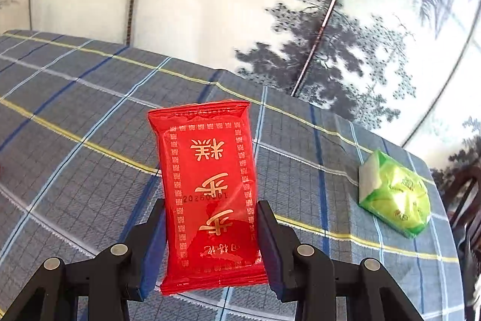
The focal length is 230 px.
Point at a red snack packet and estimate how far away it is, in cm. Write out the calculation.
Location: (204, 142)
Opposite edges: (165, 200), (256, 191)
Span in the image = √((256 - 165)² + (200 - 191)²) = 91 px
True span ≈ 4.7 cm
Depth = focal length × true span / span in the image = 230 × 4.7 / 91 = 11.9 cm
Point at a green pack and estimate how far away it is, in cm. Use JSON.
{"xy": [393, 193], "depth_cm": 24.6}
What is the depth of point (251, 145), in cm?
13.1
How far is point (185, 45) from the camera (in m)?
0.590
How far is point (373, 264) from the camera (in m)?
0.062
